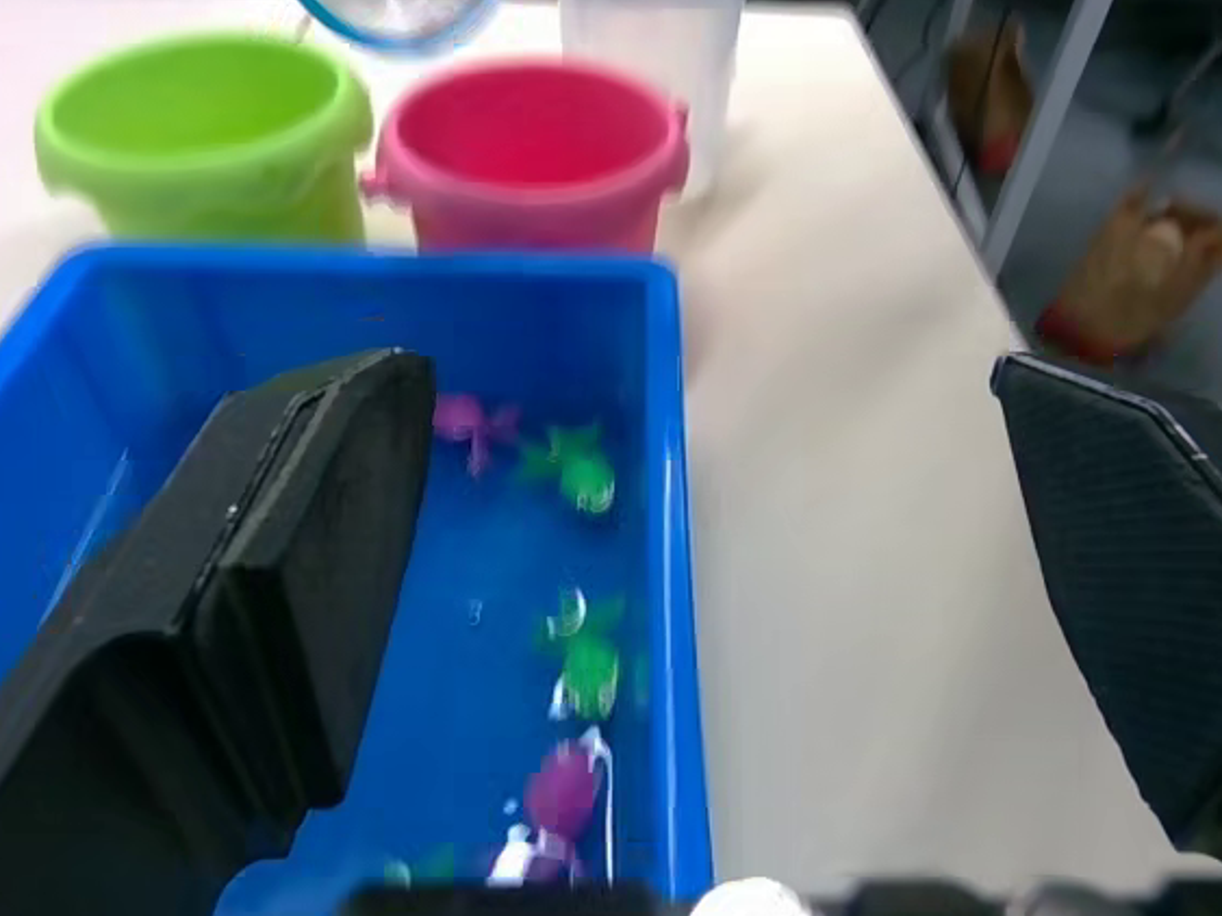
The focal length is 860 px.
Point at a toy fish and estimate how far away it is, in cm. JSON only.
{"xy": [571, 456], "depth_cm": 28.0}
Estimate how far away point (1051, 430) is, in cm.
8.4
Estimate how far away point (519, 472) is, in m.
0.278
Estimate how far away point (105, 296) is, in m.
0.260
